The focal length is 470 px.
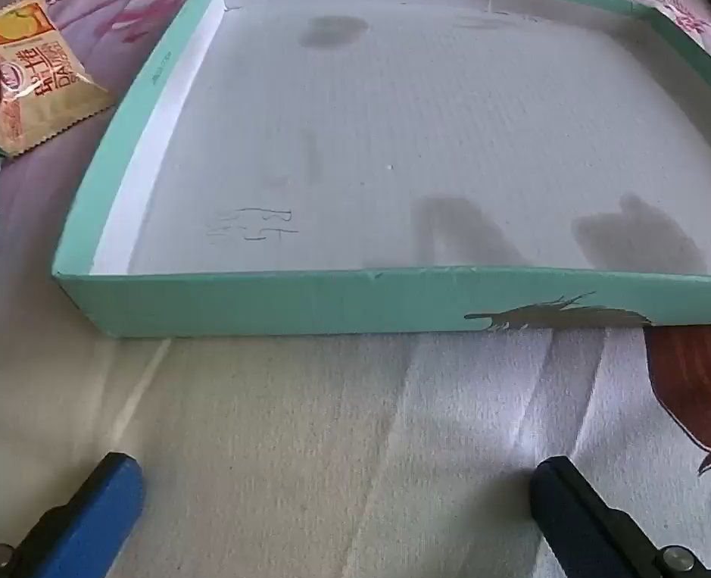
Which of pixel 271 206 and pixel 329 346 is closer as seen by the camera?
pixel 329 346

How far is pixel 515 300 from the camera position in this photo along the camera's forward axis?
108mm

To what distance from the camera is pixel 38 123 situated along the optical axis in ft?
0.549

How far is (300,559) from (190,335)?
0.064 meters

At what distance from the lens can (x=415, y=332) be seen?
123mm

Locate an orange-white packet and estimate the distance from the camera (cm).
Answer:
[36, 76], 15.6 cm

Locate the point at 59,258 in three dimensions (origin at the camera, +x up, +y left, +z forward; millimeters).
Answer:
(9, 72, 98)

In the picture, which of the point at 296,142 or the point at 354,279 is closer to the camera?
the point at 354,279

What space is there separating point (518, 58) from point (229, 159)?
0.156m

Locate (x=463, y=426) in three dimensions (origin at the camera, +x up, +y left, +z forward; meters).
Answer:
(-0.033, -0.027, 0.109)

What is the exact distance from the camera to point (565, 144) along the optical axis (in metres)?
0.169

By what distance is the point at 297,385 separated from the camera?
0.376 feet

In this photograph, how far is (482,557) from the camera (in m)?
0.092

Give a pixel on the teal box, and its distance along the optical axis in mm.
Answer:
[324,310], 109 mm

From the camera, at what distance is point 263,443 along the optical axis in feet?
0.347

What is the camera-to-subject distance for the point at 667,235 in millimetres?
144

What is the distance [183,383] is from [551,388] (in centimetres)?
9.7

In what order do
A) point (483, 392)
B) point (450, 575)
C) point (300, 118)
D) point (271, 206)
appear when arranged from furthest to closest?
point (300, 118), point (271, 206), point (483, 392), point (450, 575)

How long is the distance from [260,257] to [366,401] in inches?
2.08
